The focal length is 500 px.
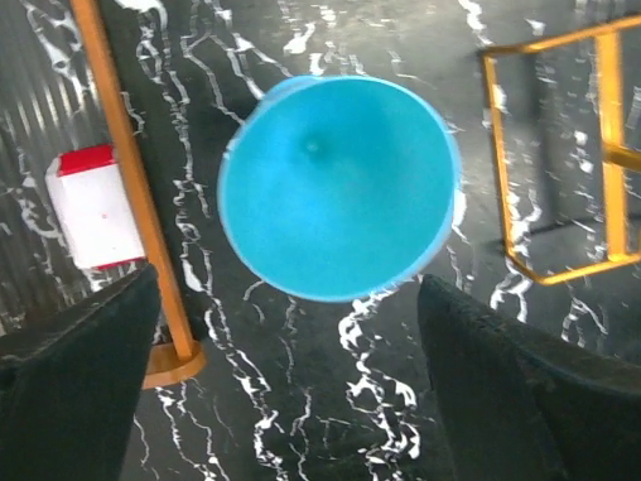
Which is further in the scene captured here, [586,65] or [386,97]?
[586,65]

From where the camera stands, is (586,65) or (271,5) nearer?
(271,5)

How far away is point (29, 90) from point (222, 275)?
0.177 m

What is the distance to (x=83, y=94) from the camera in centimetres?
30.4

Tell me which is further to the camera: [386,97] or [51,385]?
[386,97]

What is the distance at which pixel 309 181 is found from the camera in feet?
0.878

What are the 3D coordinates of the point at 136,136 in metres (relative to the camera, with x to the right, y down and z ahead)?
(-0.122, -0.069, 0.318)

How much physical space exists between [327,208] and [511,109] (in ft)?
0.562

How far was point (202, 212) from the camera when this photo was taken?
1.117 ft

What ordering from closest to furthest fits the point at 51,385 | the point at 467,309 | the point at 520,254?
the point at 51,385 → the point at 467,309 → the point at 520,254

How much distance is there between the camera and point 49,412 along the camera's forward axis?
83 mm

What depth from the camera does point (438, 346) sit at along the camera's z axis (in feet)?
0.432

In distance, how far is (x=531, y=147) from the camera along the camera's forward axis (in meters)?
0.347

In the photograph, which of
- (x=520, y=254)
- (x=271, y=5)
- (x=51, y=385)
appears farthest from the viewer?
(x=520, y=254)

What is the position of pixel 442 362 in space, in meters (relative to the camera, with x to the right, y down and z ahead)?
(0.031, 0.031, 0.128)

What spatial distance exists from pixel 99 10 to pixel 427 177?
0.234 m

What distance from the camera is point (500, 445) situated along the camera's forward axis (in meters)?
0.094

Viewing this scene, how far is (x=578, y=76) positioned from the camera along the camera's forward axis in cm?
33.3

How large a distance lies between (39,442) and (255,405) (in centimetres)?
33.5

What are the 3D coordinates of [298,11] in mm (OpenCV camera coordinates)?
(-14, -143, 302)

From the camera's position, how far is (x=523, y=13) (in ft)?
1.034

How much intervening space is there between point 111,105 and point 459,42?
22.2cm

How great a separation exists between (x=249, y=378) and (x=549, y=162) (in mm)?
273
